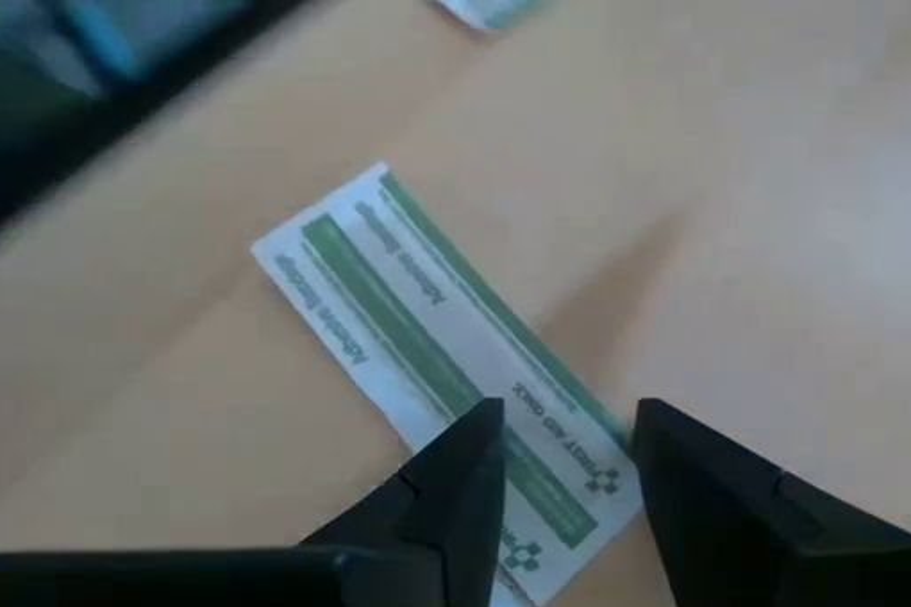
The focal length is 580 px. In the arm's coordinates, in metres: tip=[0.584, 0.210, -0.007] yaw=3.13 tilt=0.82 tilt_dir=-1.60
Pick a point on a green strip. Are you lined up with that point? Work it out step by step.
Green strip: at (445, 365)
Where the gripper would land if it went straight down: (580, 418)
Error right in the image ≈ -0.025 m
Error up in the image ≈ 0.006 m
Image right, in the arm's axes = (cos(yaw), sin(yaw)) = (cos(3.13), sin(3.13)) = (-1.000, 0.012)
Image up, in the arm's axes = (-sin(yaw), cos(yaw)) = (-0.012, -1.000)
Move = error right × image right + error up × image up = -0.025 × (-1.000, 0.012) + 0.006 × (-0.012, -1.000) = (0.025, -0.006) m
New position = tip + move = (0.584, 0.210) + (0.025, -0.006) = (0.609, 0.204) m
Length of the move = √(0.025² + (-0.006)²) = 0.026 m
Lined up (within 0.02 m)? 0.026 ≥ 0.02, so no
